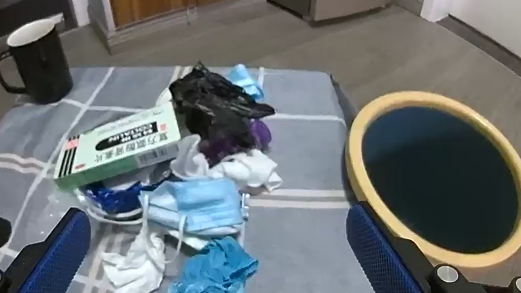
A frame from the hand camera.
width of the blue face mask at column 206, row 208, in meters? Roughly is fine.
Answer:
0.05 meters
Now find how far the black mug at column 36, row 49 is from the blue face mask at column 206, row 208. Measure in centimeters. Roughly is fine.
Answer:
33 centimeters
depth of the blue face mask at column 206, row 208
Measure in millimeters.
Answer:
265 millimeters
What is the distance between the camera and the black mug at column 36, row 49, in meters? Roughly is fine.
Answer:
0.39 meters
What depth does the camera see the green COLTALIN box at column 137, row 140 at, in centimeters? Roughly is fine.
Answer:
28 centimeters
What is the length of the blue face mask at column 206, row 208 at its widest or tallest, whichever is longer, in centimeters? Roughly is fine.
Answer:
8 centimeters
